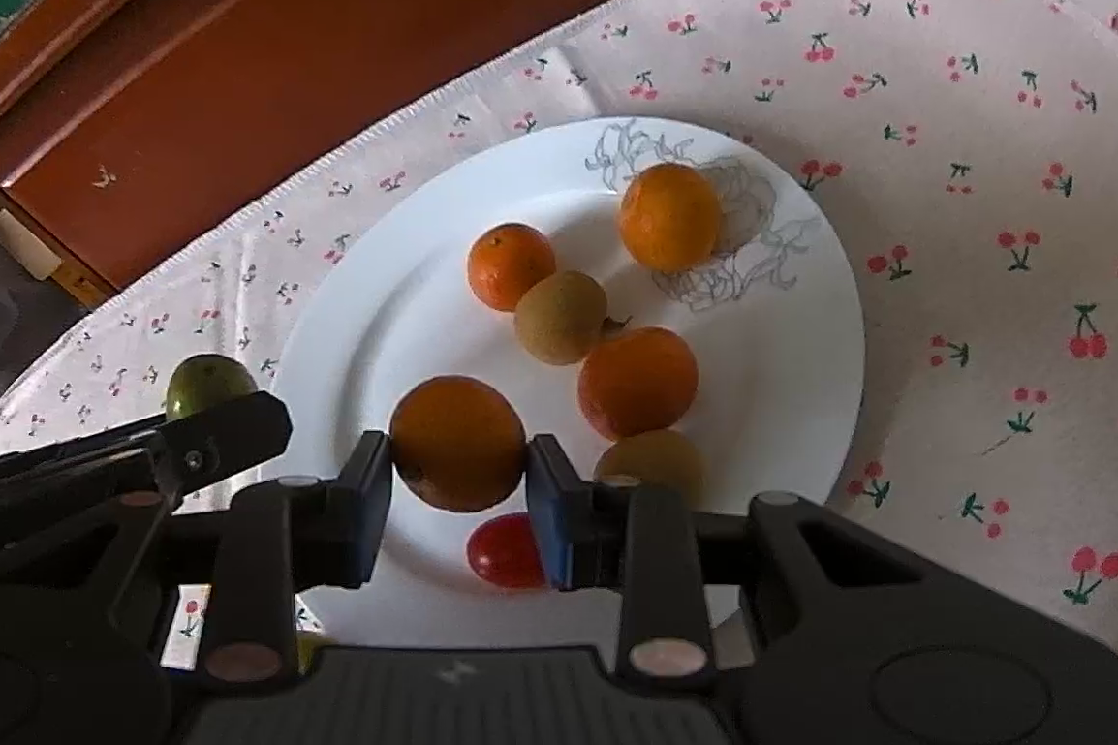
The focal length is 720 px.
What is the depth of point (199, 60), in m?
0.322
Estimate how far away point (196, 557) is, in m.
0.086
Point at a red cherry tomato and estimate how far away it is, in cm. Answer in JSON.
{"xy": [505, 551], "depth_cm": 17.7}
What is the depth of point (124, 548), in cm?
7.4
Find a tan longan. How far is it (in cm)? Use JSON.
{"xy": [558, 319], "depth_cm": 21.1}
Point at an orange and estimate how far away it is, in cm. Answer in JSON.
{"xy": [456, 440], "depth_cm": 13.6}
